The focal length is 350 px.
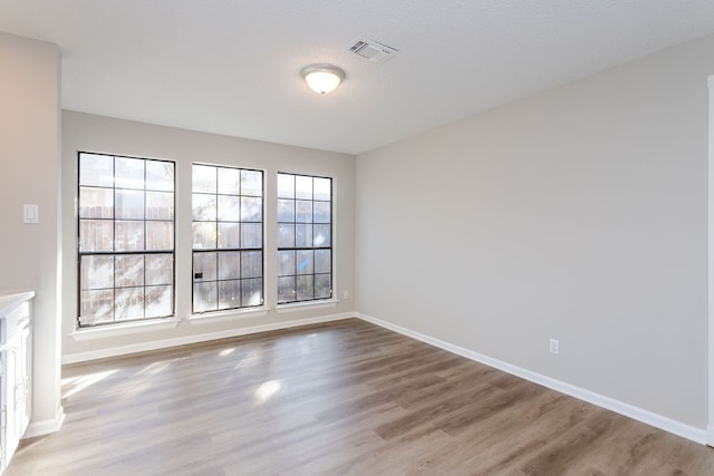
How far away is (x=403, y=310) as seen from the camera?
4648mm

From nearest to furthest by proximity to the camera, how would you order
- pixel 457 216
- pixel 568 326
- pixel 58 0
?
pixel 58 0 < pixel 568 326 < pixel 457 216

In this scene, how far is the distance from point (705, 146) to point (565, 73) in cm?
106

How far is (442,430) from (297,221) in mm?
3503

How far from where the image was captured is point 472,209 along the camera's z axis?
3715mm

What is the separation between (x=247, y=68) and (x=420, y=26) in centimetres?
135

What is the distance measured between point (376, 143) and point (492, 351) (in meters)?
3.01

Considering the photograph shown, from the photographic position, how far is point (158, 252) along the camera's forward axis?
4117mm

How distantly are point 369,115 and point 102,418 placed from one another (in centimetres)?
348

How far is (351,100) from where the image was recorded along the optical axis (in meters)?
3.33

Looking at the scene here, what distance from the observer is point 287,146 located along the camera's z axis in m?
4.92

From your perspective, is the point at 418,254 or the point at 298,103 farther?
the point at 418,254

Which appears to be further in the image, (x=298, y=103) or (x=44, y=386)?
(x=298, y=103)

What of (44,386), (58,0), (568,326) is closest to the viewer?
(58,0)

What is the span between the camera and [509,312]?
336 centimetres

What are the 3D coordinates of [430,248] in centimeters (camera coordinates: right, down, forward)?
(89, 12, 425)

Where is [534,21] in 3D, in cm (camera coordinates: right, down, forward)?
(107, -130, 210)

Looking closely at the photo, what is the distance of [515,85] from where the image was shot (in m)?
2.96

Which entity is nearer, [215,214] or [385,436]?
[385,436]

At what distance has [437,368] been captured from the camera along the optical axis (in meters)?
3.45

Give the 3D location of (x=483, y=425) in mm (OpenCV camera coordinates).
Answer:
(880, 1303, 2424)

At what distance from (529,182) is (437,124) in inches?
51.6

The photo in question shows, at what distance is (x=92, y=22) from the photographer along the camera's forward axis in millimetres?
2133
